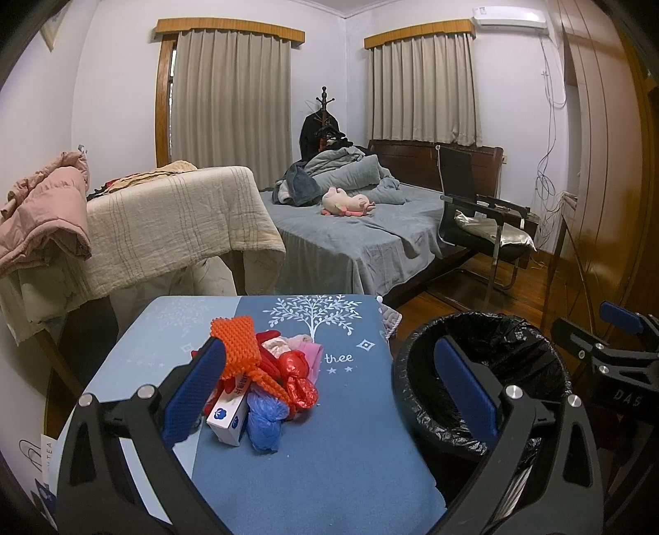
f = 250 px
[INFO] closest to lens, the spot at pixel (465, 230) or the spot at pixel (382, 144): The spot at pixel (465, 230).
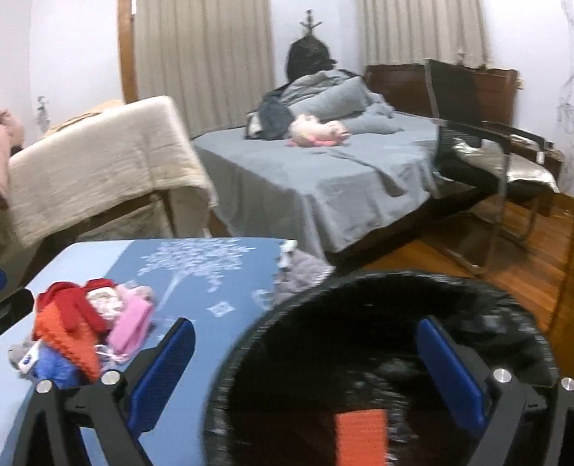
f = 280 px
[INFO] closest to lens, the spot at pixel (368, 194) or the spot at pixel (179, 36): The spot at pixel (368, 194).
